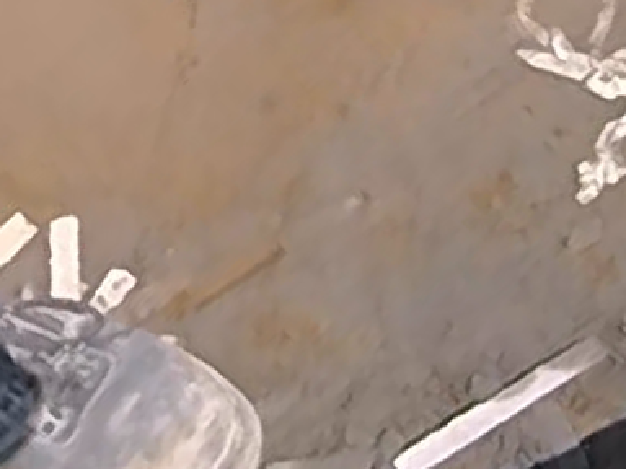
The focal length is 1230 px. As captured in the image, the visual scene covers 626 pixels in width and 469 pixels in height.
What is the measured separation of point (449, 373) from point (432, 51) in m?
0.26

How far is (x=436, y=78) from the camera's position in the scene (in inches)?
36.07

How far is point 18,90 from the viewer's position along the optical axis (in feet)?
3.25

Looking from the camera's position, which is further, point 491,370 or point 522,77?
point 522,77

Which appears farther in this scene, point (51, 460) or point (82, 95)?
point (82, 95)

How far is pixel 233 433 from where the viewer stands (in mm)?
738

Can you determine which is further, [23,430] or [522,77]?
[522,77]

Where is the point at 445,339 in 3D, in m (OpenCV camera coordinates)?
(0.088, 0.070, 0.817)

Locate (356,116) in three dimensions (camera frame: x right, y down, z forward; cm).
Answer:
(3.1, -8.6, 89.8)

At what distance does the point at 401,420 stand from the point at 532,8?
33.6 cm

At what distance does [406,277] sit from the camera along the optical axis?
0.84 metres

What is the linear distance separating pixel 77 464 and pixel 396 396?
202 millimetres

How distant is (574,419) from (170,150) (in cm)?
36.1

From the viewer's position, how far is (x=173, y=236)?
0.90 m

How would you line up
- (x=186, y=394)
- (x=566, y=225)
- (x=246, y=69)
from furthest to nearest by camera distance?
(x=246, y=69) → (x=566, y=225) → (x=186, y=394)

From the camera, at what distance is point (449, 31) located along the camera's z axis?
3.064ft

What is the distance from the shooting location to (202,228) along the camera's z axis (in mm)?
900

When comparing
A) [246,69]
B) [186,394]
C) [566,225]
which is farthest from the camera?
[246,69]

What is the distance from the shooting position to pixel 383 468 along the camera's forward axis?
787mm

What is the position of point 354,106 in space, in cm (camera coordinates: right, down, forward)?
(3.0, -9.4, 90.3)

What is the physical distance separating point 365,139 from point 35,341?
27.2cm

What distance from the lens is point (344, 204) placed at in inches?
34.21

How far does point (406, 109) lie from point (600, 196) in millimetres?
158
